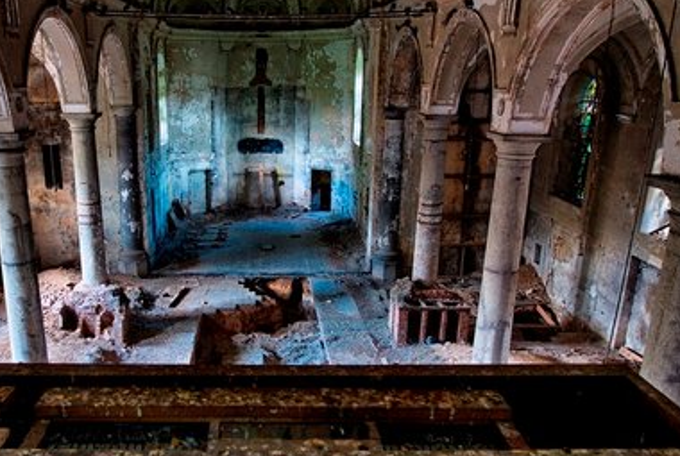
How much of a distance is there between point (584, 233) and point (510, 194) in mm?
4940

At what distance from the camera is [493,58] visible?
9418mm

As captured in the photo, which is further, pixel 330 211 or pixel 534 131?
pixel 330 211

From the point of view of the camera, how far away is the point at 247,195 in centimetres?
2308

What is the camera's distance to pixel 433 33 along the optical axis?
11.8m

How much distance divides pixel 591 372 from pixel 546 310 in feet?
31.5

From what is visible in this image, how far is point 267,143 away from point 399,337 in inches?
494

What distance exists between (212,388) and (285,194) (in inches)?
761

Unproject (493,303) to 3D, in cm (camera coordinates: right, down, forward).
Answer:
(222, 114, 956)

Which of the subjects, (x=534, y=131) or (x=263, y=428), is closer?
(x=263, y=428)

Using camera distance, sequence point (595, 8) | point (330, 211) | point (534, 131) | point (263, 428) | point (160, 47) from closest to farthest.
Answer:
1. point (263, 428)
2. point (595, 8)
3. point (534, 131)
4. point (160, 47)
5. point (330, 211)

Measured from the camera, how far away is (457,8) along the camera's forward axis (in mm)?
10568

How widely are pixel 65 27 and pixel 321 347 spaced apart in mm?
7405

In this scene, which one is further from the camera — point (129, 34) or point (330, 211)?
point (330, 211)

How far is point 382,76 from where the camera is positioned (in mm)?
15112

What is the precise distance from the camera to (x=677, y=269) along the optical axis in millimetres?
6023

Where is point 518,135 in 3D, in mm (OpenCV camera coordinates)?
(2380, -1266, 8942)

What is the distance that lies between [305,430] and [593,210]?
35.8 ft

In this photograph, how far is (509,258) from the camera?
30.9 ft

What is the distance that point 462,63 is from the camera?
11733 mm

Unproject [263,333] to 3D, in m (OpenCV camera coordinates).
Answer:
(-1.70, 2.29, 13.12)

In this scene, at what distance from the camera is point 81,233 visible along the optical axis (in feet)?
42.5

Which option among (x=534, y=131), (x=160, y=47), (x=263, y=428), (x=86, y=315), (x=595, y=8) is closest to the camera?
(x=263, y=428)
